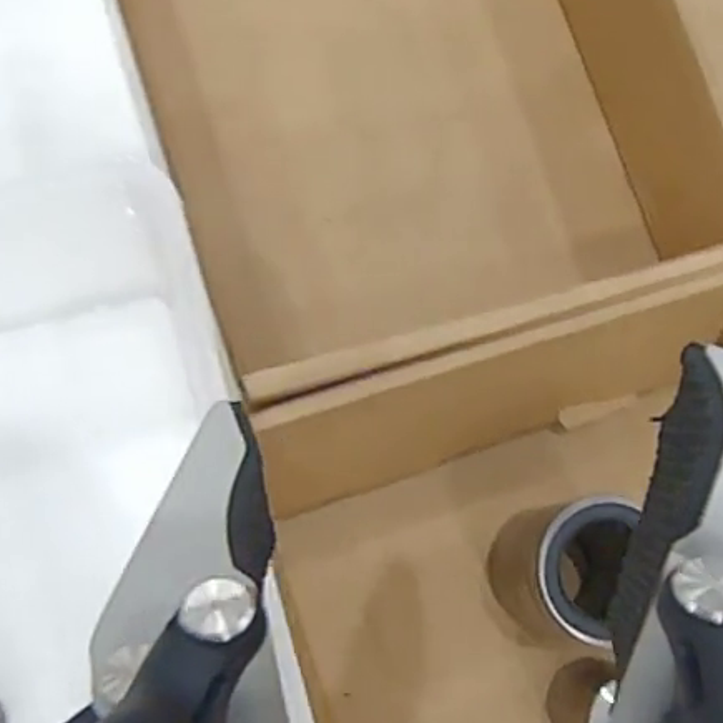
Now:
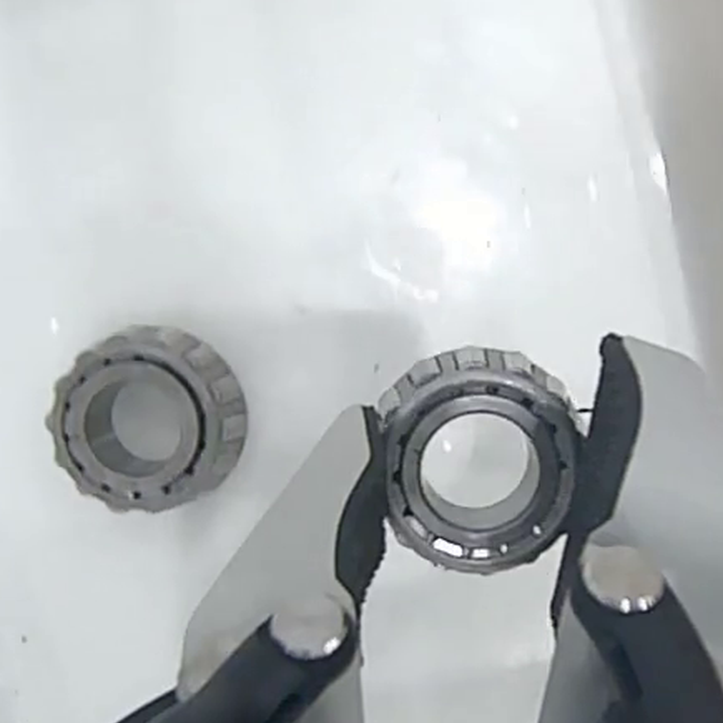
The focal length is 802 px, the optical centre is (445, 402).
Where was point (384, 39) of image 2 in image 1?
[91, 522]
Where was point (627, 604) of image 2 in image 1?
on the gripper
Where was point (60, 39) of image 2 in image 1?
out of view
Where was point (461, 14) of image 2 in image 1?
[132, 508]
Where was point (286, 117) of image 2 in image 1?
[37, 563]
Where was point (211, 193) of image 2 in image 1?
out of view
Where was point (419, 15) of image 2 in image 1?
[110, 510]
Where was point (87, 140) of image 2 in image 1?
out of view
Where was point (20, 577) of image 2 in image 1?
out of view
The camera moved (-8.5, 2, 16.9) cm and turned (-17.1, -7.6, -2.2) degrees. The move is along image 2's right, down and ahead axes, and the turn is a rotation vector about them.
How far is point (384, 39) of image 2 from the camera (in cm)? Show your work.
Same point in image 1: (91, 522)
Lens distortion: small
With the camera's turn undone = (91, 522) rotated by (17.1, 7.6, 2.2) degrees = (212, 269)
Shift in y = 269 - 39 = 230 px
Pixels from centre = 269 - 402 = -133 px
Depth = (focal length · move down - pixels from centre · move ahead) / shift = (802 · 2 - (-133) · 16.9) / 230 = (1604 - (-2247.7)) / 230 = 3851.7 / 230 = 16.7 cm
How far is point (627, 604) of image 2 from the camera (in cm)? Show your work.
Same point in image 1: it moves with the camera, so can't triangulate
Depth by eye ≈ 8.6 cm
